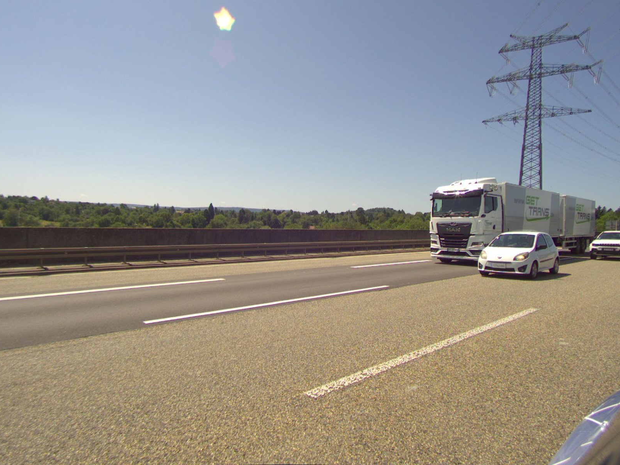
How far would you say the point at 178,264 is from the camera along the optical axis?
1476 cm

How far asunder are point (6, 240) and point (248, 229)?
9.73 metres

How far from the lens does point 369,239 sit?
25688mm

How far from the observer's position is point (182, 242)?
16.6 m

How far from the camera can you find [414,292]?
9.28 metres

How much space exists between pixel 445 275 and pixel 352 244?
32.6 feet

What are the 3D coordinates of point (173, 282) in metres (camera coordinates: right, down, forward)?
(-3.78, 1.32, 10.45)

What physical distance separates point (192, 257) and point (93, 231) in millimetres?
4216

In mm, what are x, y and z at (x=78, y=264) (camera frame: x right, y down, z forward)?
(-8302, 1103, 13383)

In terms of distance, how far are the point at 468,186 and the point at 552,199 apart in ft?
26.1

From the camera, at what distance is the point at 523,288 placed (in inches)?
401

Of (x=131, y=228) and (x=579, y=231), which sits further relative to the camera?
(x=579, y=231)

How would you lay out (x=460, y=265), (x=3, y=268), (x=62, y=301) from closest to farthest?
(x=62, y=301)
(x=3, y=268)
(x=460, y=265)

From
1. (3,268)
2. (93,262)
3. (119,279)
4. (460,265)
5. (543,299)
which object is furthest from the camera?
(460,265)

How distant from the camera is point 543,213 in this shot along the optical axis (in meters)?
20.9

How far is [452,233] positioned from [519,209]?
3498 mm

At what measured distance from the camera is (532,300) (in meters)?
8.28

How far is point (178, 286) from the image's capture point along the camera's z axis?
31.7ft

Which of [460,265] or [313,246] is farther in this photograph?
[313,246]

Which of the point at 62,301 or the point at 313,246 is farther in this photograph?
the point at 313,246

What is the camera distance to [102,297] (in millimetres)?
7933

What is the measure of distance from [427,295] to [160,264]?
33.1 feet

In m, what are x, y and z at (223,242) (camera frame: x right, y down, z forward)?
(-4.14, 0.47, 18.01)
